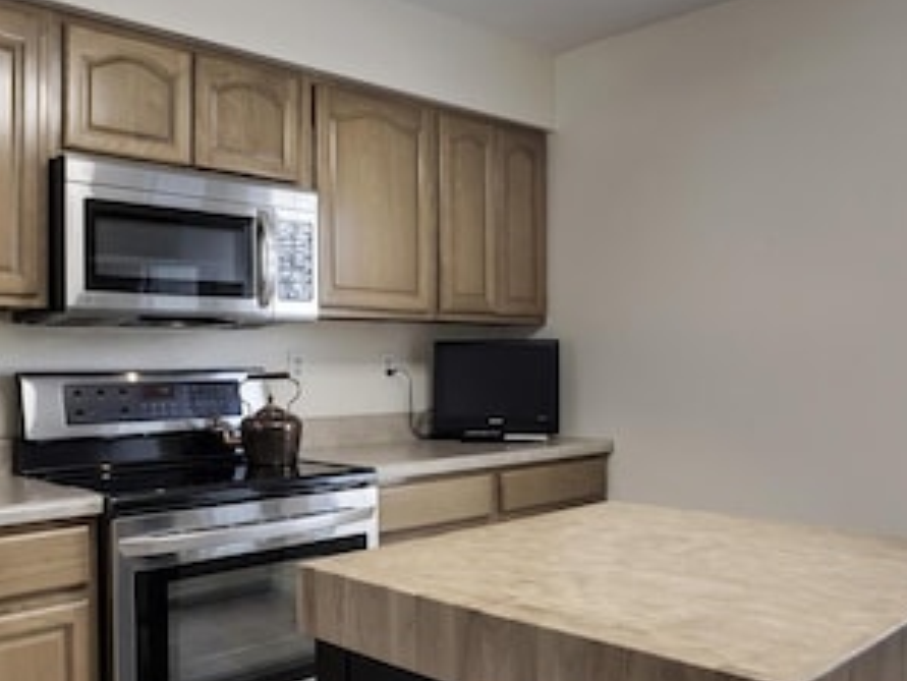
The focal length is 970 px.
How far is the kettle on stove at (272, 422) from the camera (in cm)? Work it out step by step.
Edges: (272, 373), (272, 472)
Actual span ≈ 28.3 cm
Span in pixels = 472 − 373 = 99 px
Distance from the camera = focal length × actual span / span in pixels = 970 × 28.3 / 99 = 277.3 cm
